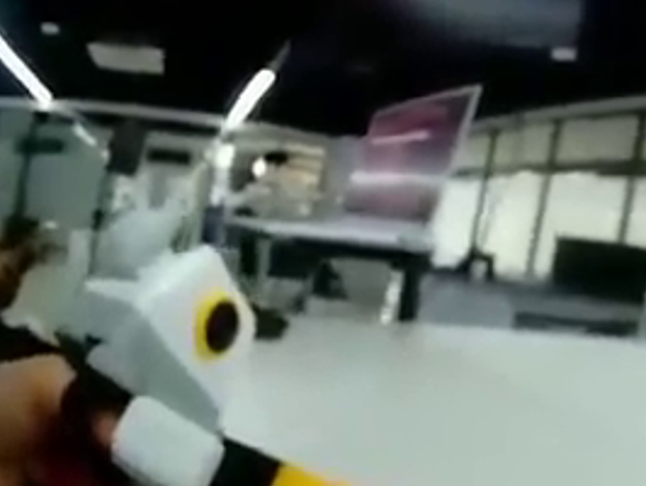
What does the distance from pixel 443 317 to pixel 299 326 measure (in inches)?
82.98

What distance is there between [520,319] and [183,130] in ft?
16.825

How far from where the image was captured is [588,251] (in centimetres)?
343.7

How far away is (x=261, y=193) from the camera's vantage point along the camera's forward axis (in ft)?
19.988

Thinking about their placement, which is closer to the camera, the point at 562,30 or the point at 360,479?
the point at 360,479

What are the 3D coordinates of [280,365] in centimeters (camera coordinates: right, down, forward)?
(-4.2, 10.9, 46.6)

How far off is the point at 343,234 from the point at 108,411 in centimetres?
57.2

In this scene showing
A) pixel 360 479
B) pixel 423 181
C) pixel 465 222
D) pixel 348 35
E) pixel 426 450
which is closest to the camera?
pixel 360 479

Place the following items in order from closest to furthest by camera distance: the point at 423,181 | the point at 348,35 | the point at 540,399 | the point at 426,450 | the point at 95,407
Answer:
the point at 95,407 → the point at 426,450 → the point at 540,399 → the point at 423,181 → the point at 348,35

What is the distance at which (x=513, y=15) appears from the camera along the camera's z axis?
2.317ft

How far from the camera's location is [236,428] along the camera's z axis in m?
0.304

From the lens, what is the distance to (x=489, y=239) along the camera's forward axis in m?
5.006

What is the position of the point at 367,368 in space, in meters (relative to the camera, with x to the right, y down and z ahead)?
(0.042, 0.121, 0.491)

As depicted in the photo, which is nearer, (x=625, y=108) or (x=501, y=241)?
(x=625, y=108)

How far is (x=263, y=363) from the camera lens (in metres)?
0.468

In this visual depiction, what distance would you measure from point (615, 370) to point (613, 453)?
37.3cm

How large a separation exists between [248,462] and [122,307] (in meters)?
0.077

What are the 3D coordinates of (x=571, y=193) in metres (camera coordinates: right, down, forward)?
(2.130, -0.494, 4.134)

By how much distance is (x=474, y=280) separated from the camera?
2662mm

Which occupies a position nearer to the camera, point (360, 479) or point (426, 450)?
point (360, 479)

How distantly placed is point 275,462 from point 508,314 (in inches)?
90.68

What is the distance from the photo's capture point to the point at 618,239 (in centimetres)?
359.4

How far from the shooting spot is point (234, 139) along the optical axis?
636.5cm
